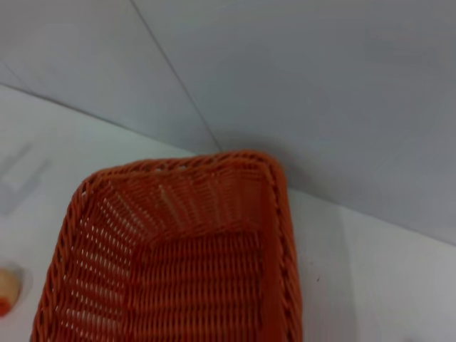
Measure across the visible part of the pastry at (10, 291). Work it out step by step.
Physical size ≈ 4.4 cm
Opposite edges: (10, 270), (10, 311)
Size in pixels = 311 - 270 = 41 px
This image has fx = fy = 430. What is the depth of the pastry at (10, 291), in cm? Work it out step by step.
Distance from the camera = focal length · physical size / size in pixels = 430 · 4.4 / 41 = 46.1 cm
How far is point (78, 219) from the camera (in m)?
0.384
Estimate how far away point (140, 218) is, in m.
0.425
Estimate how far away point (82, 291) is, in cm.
37.4
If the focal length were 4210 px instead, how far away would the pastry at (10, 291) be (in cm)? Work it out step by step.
Distance from the camera = focal length · physical size / size in pixels = 4210 · 4.4 / 41 = 451.8 cm
